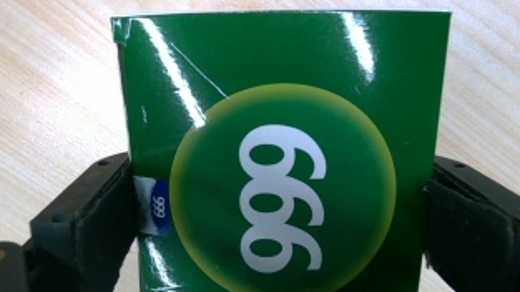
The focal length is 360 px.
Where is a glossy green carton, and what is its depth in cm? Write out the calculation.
Location: (283, 100)
Endpoints: (137, 179), (424, 179)
Apparent span = 424 - 137 = 287 px
Actual span ~ 6.6 cm
Depth = focal length * actual span / apparent span = 360 * 6.6 / 287 = 8.3 cm
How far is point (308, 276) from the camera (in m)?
0.086
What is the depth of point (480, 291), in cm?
7.1
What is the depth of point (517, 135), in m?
0.158
